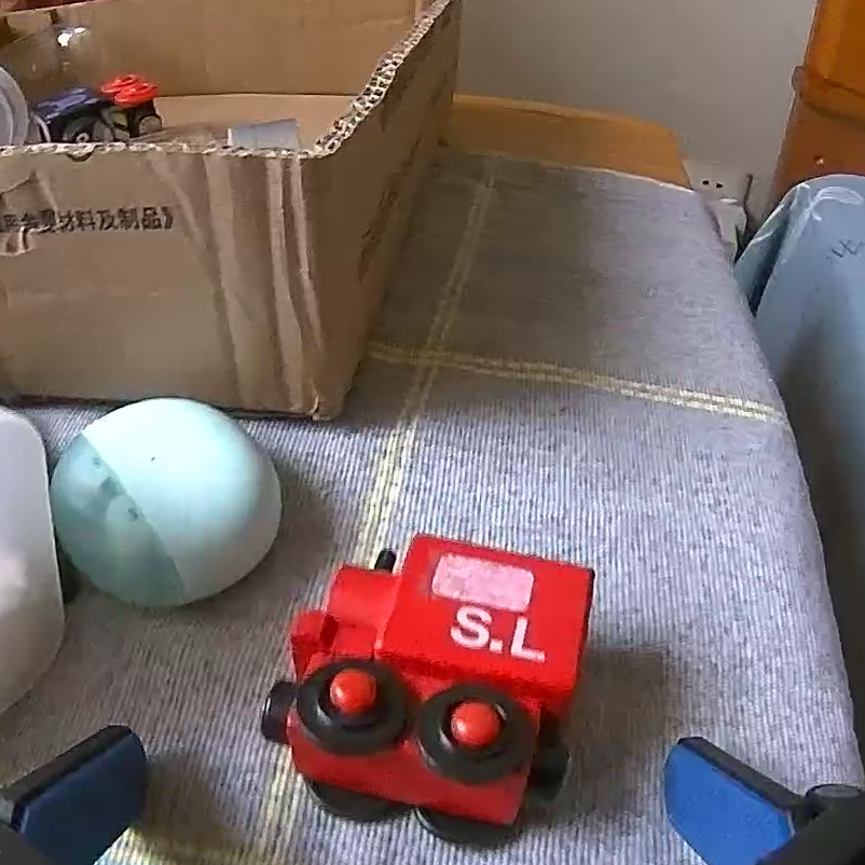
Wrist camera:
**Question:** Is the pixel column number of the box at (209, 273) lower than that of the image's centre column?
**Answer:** yes

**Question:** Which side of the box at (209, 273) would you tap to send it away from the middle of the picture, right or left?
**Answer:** right

